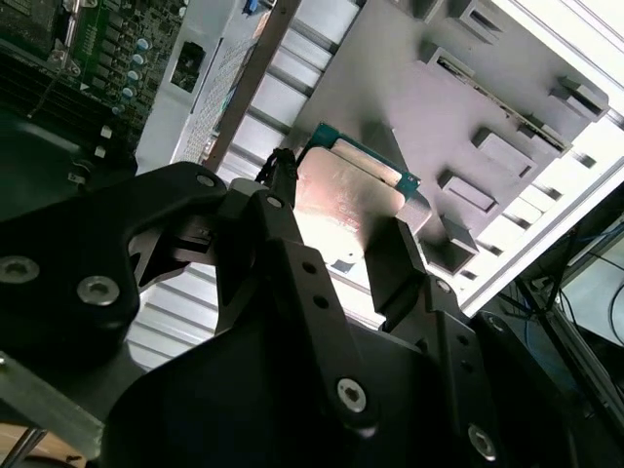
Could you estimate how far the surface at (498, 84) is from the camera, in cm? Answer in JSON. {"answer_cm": 31.6}
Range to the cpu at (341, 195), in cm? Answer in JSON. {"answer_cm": 15.1}
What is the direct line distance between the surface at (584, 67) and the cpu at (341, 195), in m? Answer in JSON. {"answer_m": 0.288}
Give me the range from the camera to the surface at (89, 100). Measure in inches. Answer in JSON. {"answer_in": 12.5}
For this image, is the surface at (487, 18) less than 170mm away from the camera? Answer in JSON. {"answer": false}
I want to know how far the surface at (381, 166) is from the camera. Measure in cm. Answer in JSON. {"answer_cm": 14.6}
